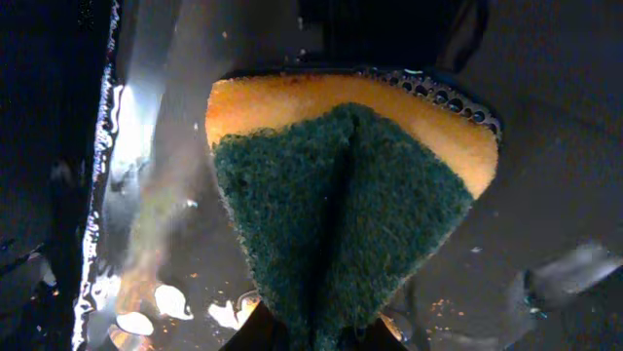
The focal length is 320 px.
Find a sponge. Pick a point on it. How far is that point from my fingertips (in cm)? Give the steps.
Where the fingertips would meet: pixel (310, 288), depth ≈ 9.5 cm
Sponge: pixel (312, 180), depth ≈ 6.5 cm
Ahead = object depth − fingertip depth = 6.5 − 9.5 = -3.0 cm
Right of the fingertips ≈ 0.1 cm
Down from the fingertips ≈ -3.3 cm
Total distance = √(ahead² + right² + down²) = √((-3.0)² + 0.1² + (-3.3)²) = 4.5 cm
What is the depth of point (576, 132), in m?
0.071
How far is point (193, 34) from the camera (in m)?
0.072
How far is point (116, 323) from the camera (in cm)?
12.7
